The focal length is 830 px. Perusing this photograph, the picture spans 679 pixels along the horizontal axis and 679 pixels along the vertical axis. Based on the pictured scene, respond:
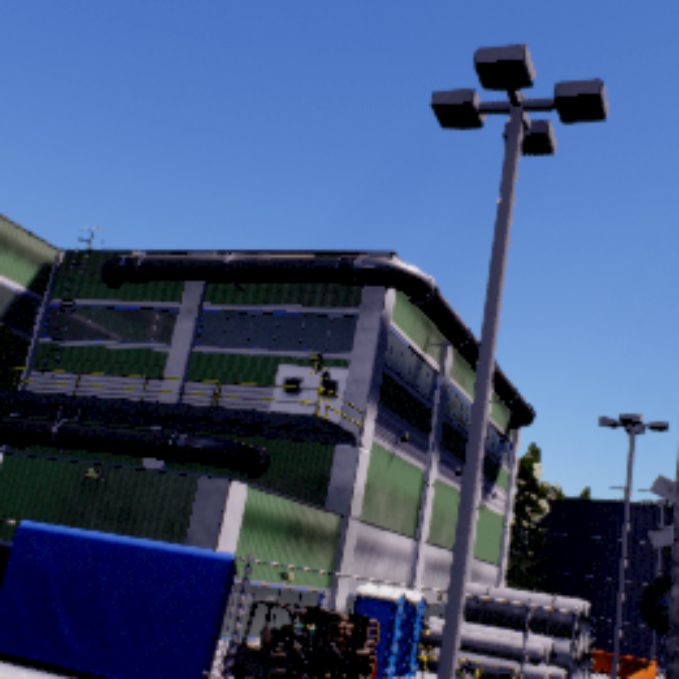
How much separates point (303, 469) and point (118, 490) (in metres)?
8.40

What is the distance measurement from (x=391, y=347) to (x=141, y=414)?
10103mm

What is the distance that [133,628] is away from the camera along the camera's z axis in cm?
1220

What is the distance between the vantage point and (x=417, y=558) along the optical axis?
3546 centimetres

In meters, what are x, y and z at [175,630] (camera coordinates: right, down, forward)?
(-2.26, 4.12, 11.90)

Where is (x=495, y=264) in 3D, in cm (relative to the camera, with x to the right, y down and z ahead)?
(214, -101, 1109)

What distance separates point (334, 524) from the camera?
28.2m

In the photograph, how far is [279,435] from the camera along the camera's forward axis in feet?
101

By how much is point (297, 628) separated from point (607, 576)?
4747 centimetres

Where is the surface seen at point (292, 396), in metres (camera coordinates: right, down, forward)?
(-1.62, 2.15, 31.30)

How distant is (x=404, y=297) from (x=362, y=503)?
8.40 meters

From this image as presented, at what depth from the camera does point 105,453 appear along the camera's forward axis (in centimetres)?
3398

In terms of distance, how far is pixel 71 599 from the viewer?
12793 mm

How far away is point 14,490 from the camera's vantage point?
977 inches

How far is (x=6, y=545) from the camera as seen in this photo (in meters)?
24.4

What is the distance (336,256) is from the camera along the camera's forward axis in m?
32.6

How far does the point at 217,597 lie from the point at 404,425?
73.9 feet

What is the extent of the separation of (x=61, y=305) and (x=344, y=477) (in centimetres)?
1547
